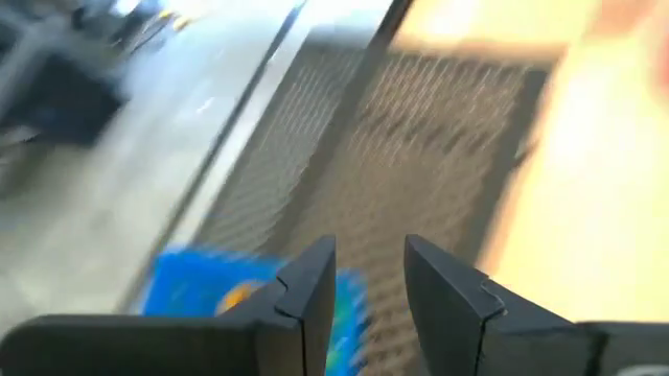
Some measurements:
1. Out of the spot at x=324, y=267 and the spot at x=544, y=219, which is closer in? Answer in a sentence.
Depth-wise, of the spot at x=324, y=267 and the spot at x=544, y=219, the nearer is the spot at x=324, y=267.
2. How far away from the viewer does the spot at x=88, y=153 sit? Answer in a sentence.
The distance between the lens and the spot at x=88, y=153 is 2.360 meters.
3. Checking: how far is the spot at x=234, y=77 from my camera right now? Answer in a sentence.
The camera sees the spot at x=234, y=77 at a depth of 2.004 meters.
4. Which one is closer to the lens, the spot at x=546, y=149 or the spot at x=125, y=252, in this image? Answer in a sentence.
Looking at the spot at x=546, y=149 and the spot at x=125, y=252, what sits nearer the lens is the spot at x=546, y=149.
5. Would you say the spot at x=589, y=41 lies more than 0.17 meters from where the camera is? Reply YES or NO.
YES
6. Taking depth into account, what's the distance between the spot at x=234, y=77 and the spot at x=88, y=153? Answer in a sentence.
The actual distance between the spot at x=234, y=77 and the spot at x=88, y=153 is close to 1.265 meters.
